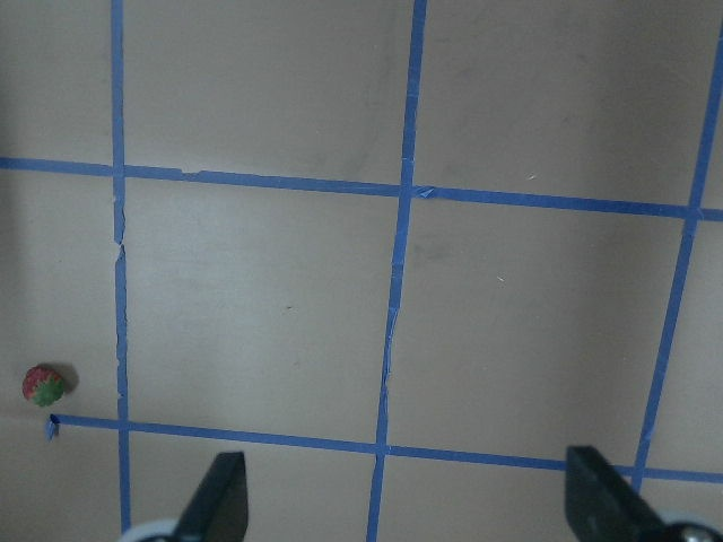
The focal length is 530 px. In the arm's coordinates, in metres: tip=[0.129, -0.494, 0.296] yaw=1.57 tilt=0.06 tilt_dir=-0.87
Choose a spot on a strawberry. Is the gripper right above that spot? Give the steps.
Strawberry: at (43, 388)
Spot straight below the gripper: (395, 290)
Gap right in the image ≈ -0.315 m
Gap up in the image ≈ -0.080 m
Image right, in the arm's axes = (cos(yaw), sin(yaw)) = (cos(1.57), sin(1.57)) = (0.001, 1.000)
Image up, in the arm's axes = (-sin(yaw), cos(yaw)) = (-1.000, 0.001)
Move = gap right × image right + gap up × image up = -0.315 × (0.001, 1.000) + (-0.080) × (-1.000, 0.001) = (0.080, -0.315) m
New position = tip + move = (0.129, -0.494) + (0.080, -0.315) = (0.209, -0.809) m
Distance to move = √(0.080² + (-0.315)²) = 0.325 m
Lined up (within 0.02 m)? 0.325 ≥ 0.02, so no
